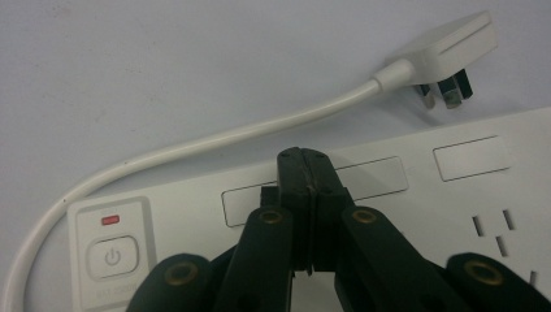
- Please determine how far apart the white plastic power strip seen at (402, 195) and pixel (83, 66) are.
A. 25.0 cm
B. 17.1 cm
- B. 17.1 cm
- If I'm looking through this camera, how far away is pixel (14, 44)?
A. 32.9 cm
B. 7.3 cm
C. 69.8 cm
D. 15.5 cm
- D. 15.5 cm
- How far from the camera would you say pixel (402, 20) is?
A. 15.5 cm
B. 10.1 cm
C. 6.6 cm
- A. 15.5 cm
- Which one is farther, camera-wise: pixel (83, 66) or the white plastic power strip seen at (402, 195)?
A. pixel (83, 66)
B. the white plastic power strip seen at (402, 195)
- A. pixel (83, 66)
